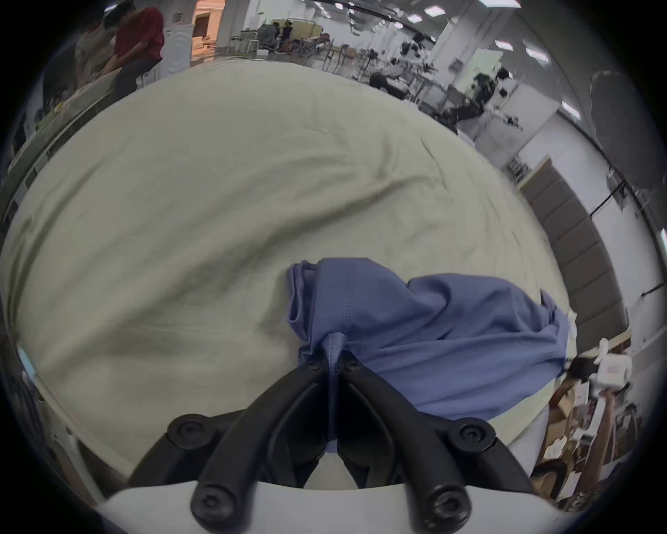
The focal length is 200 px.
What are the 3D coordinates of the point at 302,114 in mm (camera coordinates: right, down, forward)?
(-44, -215, 222)

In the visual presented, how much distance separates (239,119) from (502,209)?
578 millimetres

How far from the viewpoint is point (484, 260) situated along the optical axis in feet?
0.683

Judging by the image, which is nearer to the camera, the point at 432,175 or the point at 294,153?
the point at 294,153

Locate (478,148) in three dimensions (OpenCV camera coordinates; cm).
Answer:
(240.9, -199.7, 230.5)

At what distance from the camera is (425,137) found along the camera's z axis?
1.235 ft

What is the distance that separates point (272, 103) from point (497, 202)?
55.0 cm

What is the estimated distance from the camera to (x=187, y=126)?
0.484 ft

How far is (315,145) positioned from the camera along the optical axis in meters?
0.188

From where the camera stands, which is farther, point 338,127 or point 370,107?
point 370,107

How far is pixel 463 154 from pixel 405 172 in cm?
48.4

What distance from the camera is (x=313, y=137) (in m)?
0.195

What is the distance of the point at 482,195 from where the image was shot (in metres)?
0.333

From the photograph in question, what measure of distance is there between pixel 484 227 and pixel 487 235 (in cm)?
1.6

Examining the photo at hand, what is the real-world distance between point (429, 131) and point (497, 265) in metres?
0.466

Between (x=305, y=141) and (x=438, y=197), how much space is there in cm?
18.2

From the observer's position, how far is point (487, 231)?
25.1 centimetres

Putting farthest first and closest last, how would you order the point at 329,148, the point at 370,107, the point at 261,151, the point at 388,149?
the point at 370,107, the point at 388,149, the point at 329,148, the point at 261,151

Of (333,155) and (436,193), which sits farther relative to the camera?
(436,193)

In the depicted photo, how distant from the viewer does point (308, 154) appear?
0.176 m

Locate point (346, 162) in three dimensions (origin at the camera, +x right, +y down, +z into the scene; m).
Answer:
(0.014, -0.113, 0.191)

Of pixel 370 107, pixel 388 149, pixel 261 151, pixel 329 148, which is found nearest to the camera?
pixel 261 151

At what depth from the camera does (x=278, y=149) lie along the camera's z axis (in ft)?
0.541
